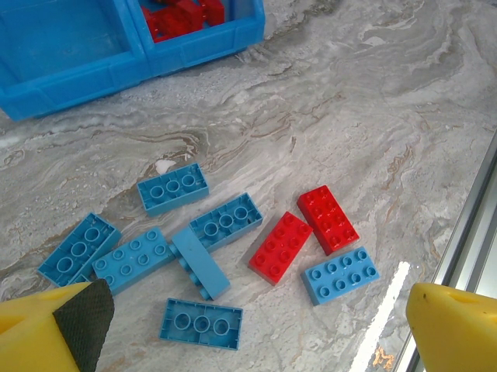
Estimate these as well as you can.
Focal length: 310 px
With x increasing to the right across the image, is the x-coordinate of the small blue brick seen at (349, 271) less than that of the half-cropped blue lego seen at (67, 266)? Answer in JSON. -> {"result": "no"}
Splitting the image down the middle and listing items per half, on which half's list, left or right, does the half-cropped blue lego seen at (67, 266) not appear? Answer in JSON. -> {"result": "right"}
